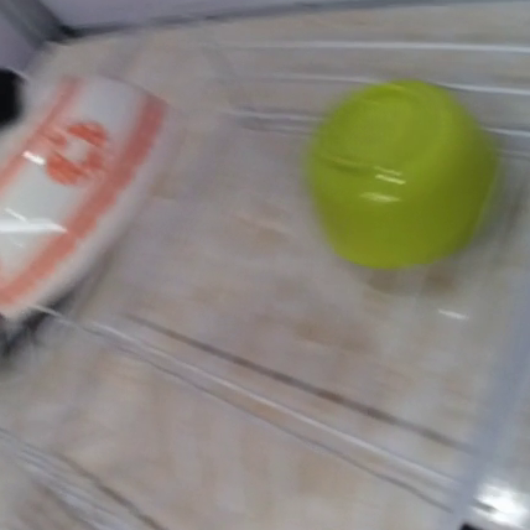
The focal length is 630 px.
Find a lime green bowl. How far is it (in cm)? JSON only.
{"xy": [403, 166], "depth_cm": 30.1}
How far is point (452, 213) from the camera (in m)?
0.298
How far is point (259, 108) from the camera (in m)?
0.508
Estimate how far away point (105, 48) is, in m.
0.734
